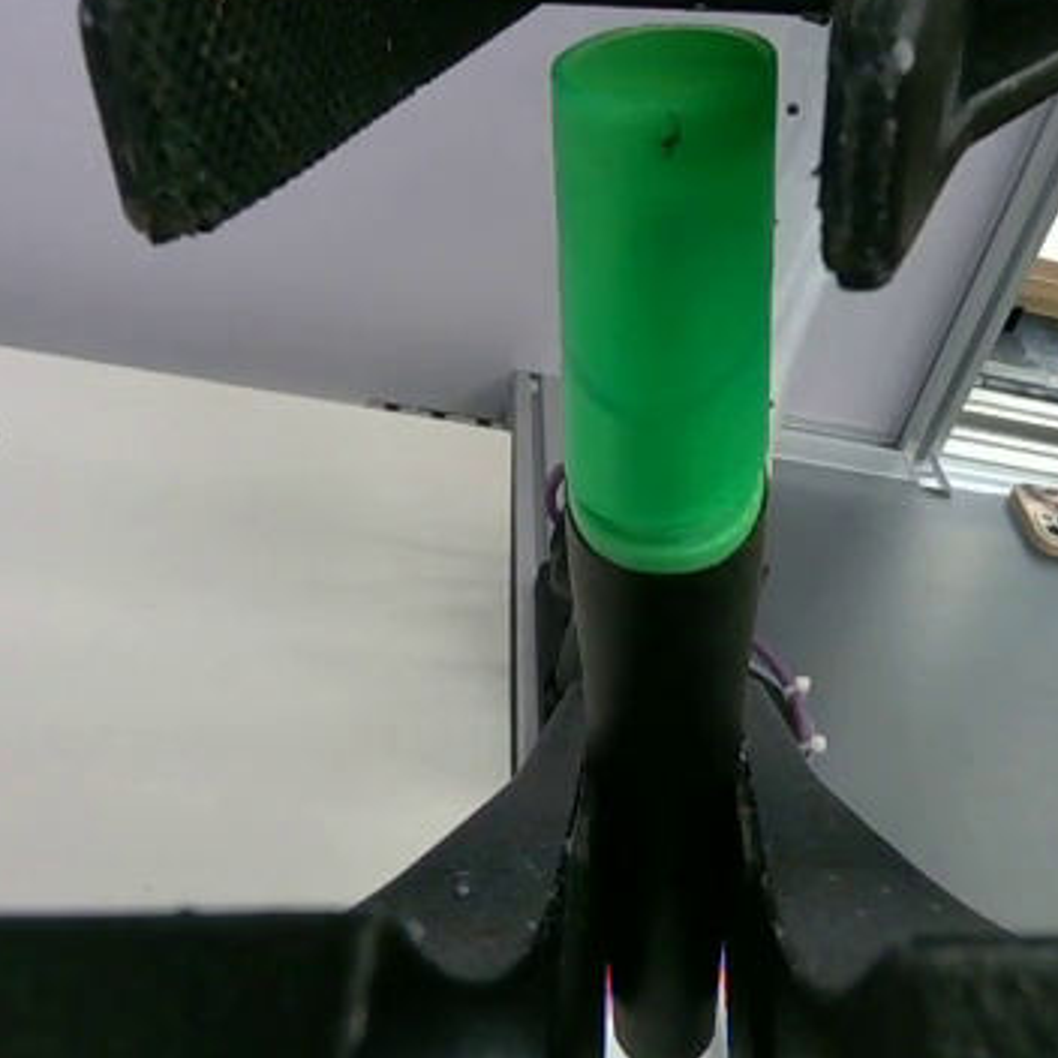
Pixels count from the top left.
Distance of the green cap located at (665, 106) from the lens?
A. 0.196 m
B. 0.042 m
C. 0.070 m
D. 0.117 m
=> C. 0.070 m
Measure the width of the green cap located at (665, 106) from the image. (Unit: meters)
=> 0.014 m
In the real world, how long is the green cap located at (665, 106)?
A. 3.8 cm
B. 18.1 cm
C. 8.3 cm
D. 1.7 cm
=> A. 3.8 cm
